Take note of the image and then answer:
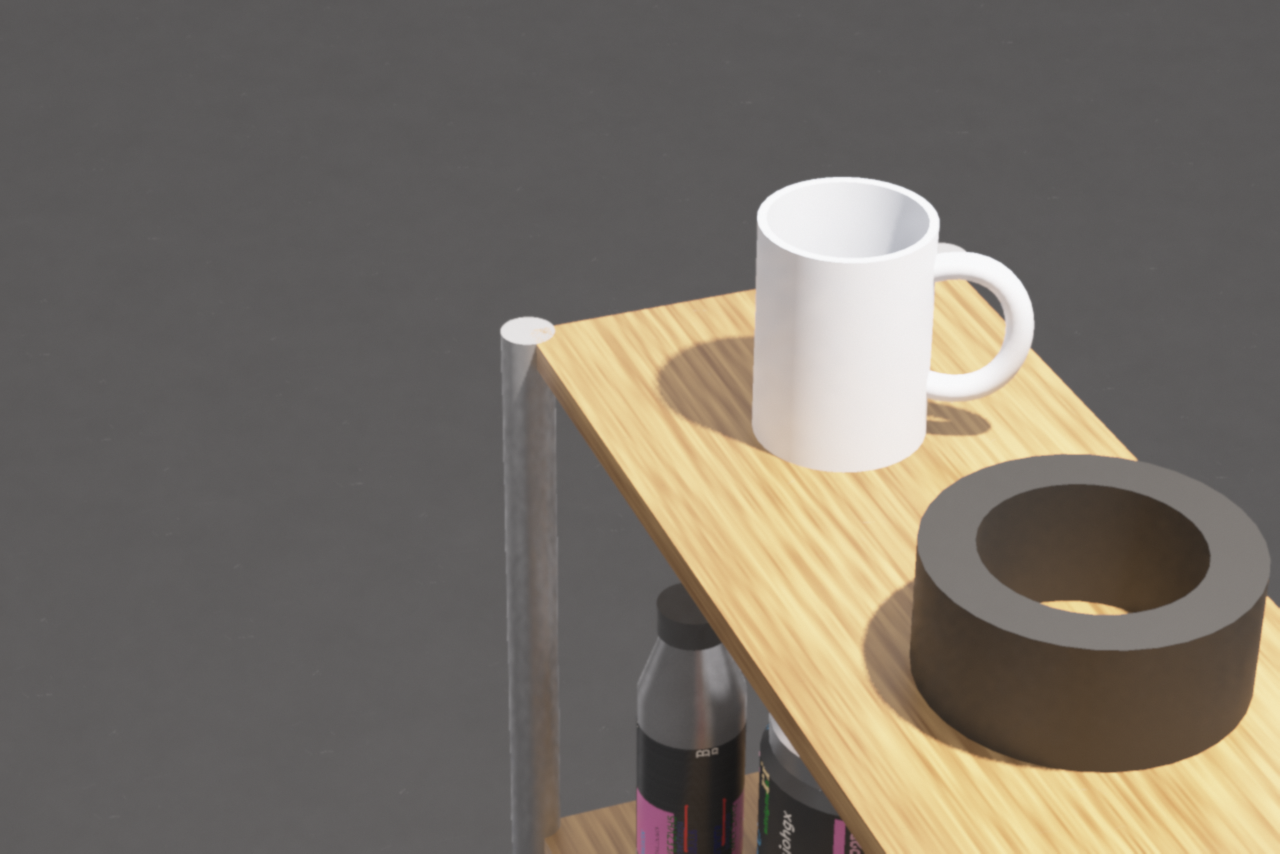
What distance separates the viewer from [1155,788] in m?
0.969

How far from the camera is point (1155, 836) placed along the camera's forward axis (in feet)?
3.113

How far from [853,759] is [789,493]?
0.156 meters

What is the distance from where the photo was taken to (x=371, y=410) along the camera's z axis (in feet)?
8.571

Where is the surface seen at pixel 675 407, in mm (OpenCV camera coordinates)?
(13, -7, 1164)

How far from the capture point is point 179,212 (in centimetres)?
291.7

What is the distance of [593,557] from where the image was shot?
7.957 feet

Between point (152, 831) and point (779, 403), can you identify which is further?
point (152, 831)

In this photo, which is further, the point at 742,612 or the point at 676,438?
the point at 676,438

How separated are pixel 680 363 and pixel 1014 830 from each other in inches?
11.83

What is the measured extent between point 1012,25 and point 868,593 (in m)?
2.305

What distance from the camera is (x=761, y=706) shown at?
2260 mm

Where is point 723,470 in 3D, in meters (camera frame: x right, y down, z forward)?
(0.031, 0.016, 1.126)

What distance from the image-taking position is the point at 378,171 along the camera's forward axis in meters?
2.992

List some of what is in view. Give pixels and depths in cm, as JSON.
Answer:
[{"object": "mug", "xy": [860, 324], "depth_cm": 109.3}]

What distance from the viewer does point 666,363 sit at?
3.909 feet

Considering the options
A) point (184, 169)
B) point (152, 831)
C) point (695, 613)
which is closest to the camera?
point (695, 613)

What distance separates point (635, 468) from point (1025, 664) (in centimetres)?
21.5
